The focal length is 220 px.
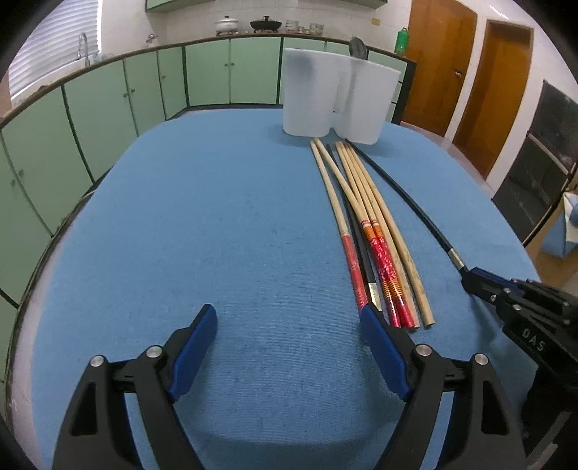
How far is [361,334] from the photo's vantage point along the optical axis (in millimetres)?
119

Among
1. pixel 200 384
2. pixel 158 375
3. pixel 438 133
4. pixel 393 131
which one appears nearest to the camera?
pixel 158 375

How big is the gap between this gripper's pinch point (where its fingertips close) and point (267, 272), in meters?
0.025

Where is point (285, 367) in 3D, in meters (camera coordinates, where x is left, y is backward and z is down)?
(0.001, -0.105, 0.065)

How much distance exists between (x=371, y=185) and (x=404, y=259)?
0.088 meters

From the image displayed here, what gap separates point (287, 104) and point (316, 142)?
6.3 centimetres

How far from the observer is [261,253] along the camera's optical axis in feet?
0.493

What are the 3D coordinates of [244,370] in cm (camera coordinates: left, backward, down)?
(2.3, -10.2, 6.6)

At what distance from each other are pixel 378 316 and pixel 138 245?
0.563 ft

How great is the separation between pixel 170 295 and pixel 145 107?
175.2 centimetres

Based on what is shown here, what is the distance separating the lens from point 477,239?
0.184 meters

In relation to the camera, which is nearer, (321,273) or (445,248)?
(321,273)

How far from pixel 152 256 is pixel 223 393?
0.347ft

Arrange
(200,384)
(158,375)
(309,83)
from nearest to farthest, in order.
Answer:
(158,375) → (200,384) → (309,83)

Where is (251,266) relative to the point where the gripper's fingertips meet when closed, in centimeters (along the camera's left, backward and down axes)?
(2.4, -1.3, -2.1)

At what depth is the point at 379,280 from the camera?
14.4 centimetres

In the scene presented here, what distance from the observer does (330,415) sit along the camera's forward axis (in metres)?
0.089

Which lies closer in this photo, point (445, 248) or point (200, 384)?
point (200, 384)

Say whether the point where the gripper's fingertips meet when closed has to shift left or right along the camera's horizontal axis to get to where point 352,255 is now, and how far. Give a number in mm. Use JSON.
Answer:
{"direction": "right", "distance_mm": 45}

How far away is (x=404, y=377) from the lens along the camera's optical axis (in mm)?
62

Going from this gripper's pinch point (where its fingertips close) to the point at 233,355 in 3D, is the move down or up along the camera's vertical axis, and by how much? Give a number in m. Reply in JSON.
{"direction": "down", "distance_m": 0.024}

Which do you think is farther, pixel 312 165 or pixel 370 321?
pixel 312 165

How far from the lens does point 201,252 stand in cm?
14.6

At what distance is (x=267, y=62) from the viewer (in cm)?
142.8

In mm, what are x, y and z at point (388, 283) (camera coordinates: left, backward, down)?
(-68, -138, 26)

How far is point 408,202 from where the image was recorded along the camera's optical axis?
202mm

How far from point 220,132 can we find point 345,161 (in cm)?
17.6
